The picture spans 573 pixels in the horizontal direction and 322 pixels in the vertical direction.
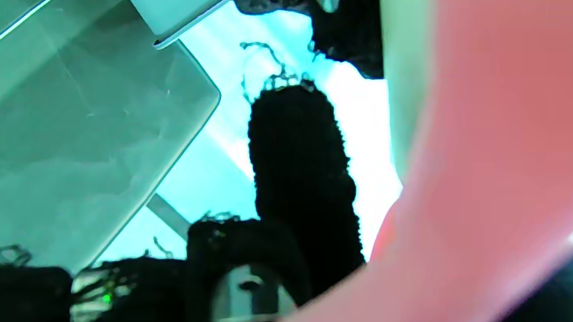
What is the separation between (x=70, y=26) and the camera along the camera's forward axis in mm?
450

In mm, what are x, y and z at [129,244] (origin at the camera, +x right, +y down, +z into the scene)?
(-177, 93, 456)

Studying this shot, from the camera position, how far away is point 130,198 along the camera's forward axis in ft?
1.510

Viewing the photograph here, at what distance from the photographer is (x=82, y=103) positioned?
0.447m

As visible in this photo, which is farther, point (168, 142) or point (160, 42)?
point (168, 142)

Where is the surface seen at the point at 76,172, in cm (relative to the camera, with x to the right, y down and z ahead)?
(-22.2, 1.2, 43.0)

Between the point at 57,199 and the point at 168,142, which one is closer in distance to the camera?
the point at 57,199

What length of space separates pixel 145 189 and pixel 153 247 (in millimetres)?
67

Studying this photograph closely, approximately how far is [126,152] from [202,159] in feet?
0.317

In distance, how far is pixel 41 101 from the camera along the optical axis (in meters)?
0.420

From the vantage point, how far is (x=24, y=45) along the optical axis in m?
0.419

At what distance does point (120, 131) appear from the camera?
46.8 cm

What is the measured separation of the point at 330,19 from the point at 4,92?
0.427m

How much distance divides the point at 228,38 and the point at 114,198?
26.4 centimetres

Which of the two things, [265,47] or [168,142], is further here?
[265,47]

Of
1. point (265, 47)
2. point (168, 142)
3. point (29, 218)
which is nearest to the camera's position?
point (29, 218)

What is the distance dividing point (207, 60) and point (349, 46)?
489 mm

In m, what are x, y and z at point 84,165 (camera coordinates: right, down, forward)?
(-0.216, 0.005, 0.437)

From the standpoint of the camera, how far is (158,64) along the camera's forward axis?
1.677 feet

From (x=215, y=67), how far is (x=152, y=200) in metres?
0.196

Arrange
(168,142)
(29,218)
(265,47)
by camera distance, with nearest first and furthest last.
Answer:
(29,218)
(168,142)
(265,47)

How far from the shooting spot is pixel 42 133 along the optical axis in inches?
16.36

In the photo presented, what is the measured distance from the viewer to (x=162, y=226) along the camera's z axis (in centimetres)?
48.1
